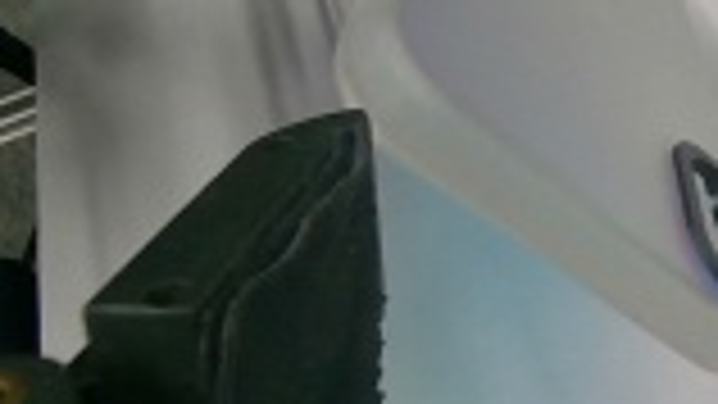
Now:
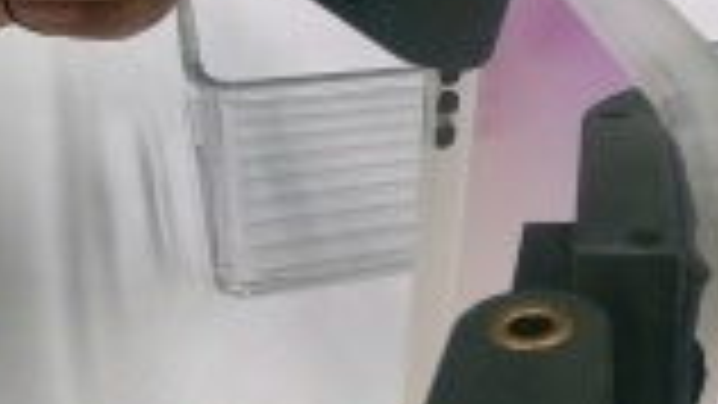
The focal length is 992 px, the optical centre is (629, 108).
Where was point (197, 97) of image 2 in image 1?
out of view
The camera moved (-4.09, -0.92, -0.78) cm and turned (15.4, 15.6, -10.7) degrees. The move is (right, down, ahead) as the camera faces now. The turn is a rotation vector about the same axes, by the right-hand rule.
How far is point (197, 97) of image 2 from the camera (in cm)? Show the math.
Same point in image 1: out of view, so can't triangulate
Estimated depth ≈ 24.2 cm
